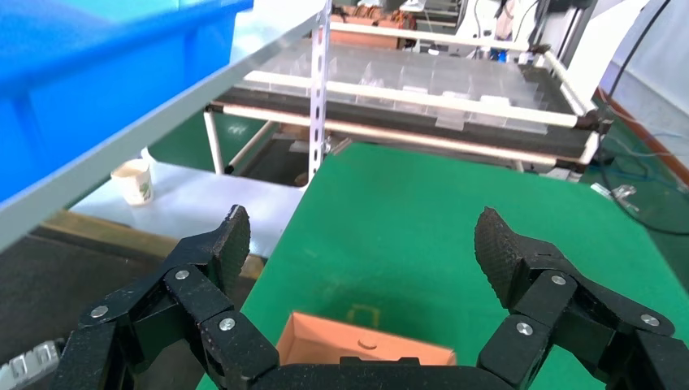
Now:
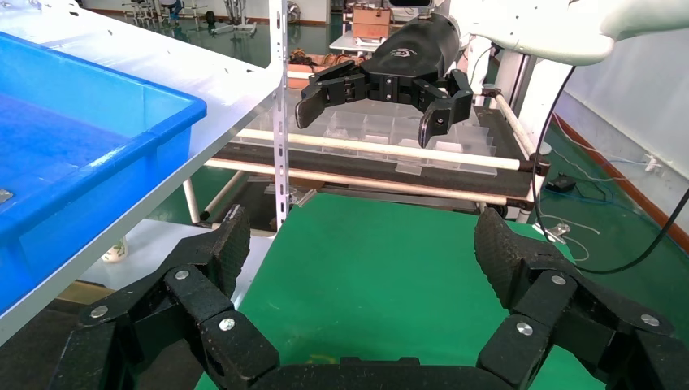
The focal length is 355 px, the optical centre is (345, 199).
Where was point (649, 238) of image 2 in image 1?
out of view
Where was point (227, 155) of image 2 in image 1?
[255, 102]
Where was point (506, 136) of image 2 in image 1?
[555, 94]
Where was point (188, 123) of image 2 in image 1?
[234, 8]
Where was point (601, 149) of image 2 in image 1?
[646, 122]
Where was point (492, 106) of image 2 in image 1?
[539, 63]
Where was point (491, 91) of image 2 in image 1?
[539, 47]
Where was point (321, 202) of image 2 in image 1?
[356, 153]
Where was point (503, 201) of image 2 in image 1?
[552, 161]
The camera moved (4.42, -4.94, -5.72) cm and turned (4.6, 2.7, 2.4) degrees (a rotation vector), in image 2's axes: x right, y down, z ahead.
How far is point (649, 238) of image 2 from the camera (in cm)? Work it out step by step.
Same point in image 1: out of view, so can't triangulate
Depth ≈ 217.2 cm
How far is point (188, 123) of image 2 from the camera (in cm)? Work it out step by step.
Same point in image 1: (234, 8)
Lens distortion: small
Corrected for the turn = (234, 8) rotated by (-4.6, -2.7, -2.4) degrees = (213, 46)
Disparity in y = 46 − 123 = -77 px
Pixels from centre = 46 − 199 = -153 px
Depth = (focal length × move down − pixels from centre × move ahead) / disparity = (355 × (-4.94) − (-153) × (-5.72)) / (-77) = (-1753.7 − 875.16) / (-77) = -2628.86 / (-77) = 34.1 cm
